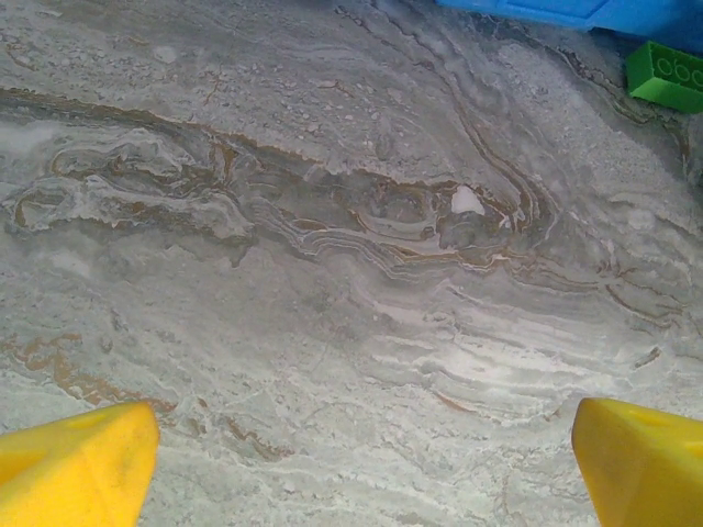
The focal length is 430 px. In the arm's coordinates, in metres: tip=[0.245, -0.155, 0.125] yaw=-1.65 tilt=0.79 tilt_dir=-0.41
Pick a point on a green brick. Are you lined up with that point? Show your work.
Green brick: at (665, 76)
Going straight down, the gripper lands at: (286, 409)
Gap right in the image ≈ 0.250 m
Gap up in the image ≈ 0.220 m
Image right, in the arm's axes = (cos(yaw), sin(yaw)) = (cos(-1.65), sin(-1.65)) = (-0.079, -0.997)
Image up, in the arm's axes = (-sin(yaw), cos(yaw)) = (0.997, -0.079)
Move = gap right × image right + gap up × image up = 0.250 × (-0.079, -0.997) + 0.220 × (0.997, -0.079) = (0.200, -0.267) m
New position = tip + move = (0.245, -0.155) + (0.200, -0.267) = (0.445, -0.422) m
Length of the move = √(0.200² + (-0.267)²) = 0.334 m
Lined up (within 0.02 m)? 0.334 ≥ 0.02, so no
